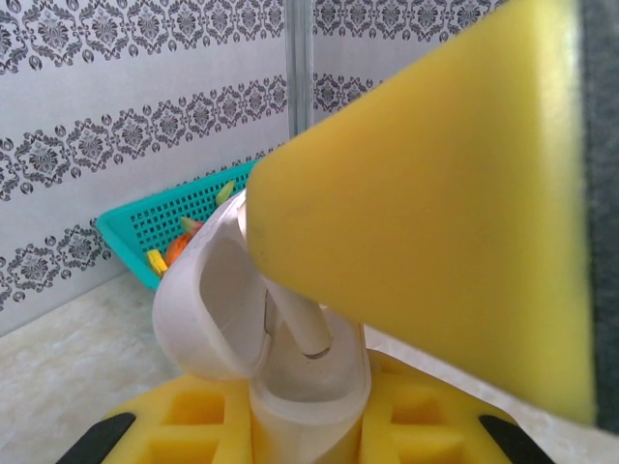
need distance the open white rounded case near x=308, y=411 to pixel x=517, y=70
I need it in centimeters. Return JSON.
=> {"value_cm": 5.4}
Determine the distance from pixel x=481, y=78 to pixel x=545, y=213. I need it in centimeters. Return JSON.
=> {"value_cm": 1.2}
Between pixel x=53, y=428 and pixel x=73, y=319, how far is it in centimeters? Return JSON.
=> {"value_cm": 16.5}
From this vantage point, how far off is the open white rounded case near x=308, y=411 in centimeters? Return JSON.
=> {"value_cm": 6.1}
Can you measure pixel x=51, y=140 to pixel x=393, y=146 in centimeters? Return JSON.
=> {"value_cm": 54.6}
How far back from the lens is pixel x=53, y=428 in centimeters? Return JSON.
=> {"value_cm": 38.5}
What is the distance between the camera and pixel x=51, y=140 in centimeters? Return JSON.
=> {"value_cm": 46.6}
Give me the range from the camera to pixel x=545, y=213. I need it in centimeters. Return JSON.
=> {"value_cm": 2.9}
